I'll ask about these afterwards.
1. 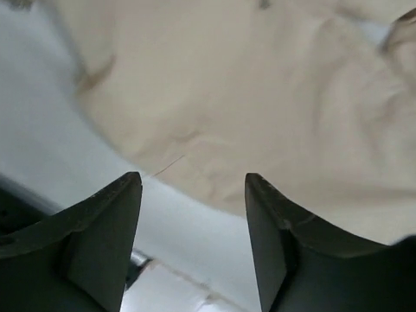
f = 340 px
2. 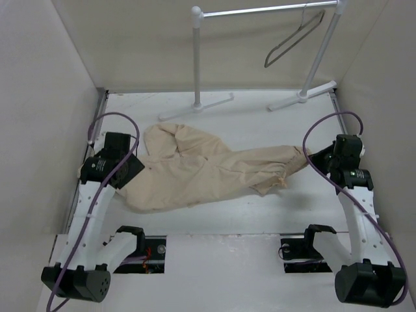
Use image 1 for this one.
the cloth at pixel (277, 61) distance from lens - 30.8 centimetres
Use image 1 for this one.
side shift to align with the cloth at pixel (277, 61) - 6.7 centimetres right
